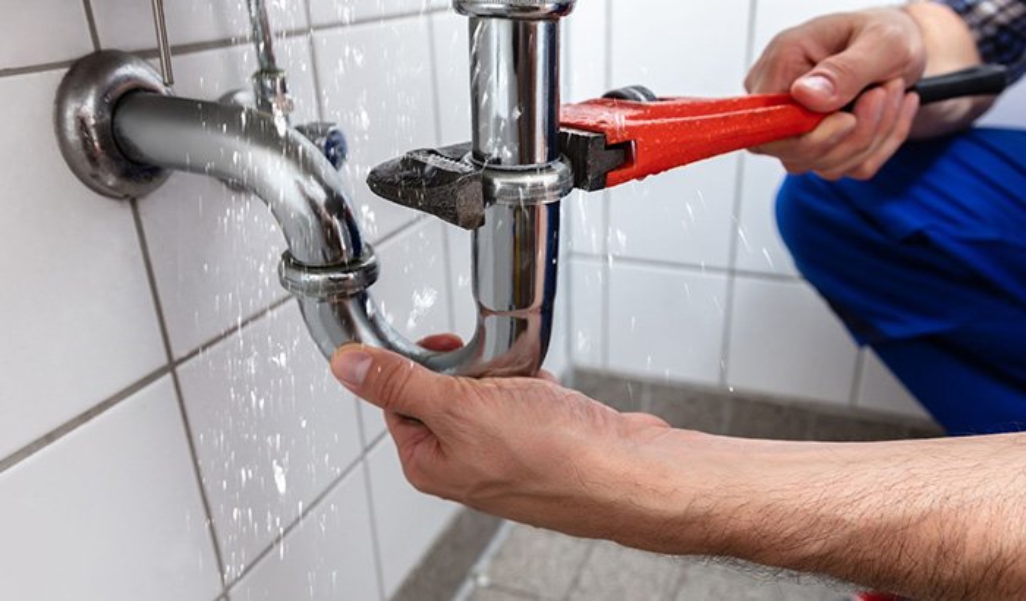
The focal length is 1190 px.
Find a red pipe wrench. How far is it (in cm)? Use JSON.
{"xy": [705, 126], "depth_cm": 52.5}
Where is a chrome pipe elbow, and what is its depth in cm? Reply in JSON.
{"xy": [248, 167], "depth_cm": 47.0}
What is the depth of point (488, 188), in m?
0.450
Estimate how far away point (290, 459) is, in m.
0.633
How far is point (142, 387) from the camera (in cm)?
51.6
